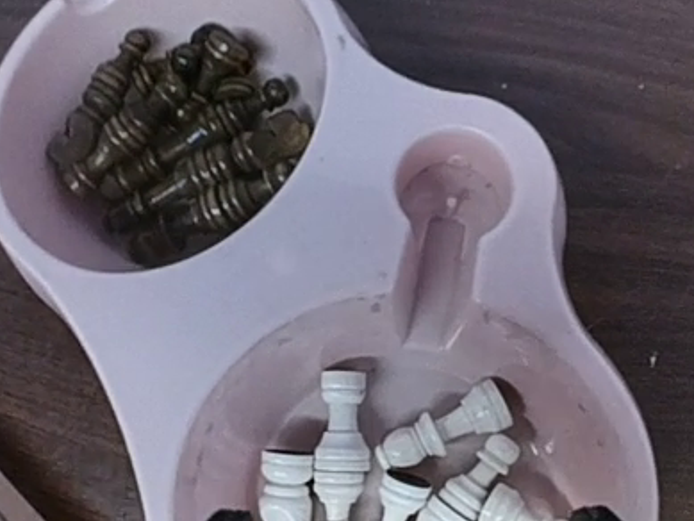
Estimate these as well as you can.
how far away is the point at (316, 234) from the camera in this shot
16.5 centimetres
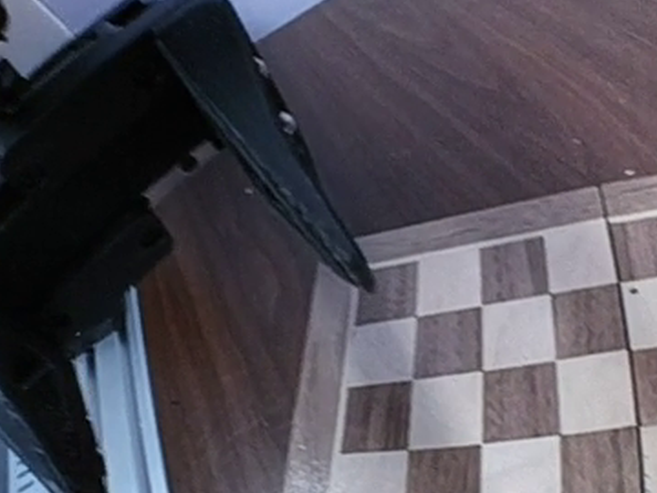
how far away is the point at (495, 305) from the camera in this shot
25.2 centimetres
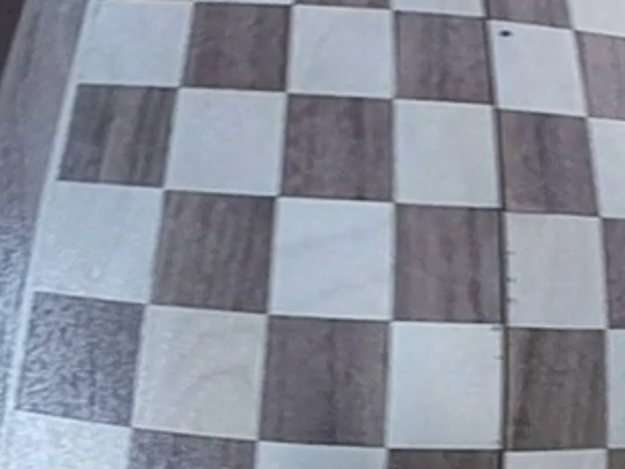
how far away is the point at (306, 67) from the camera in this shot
18.8 centimetres
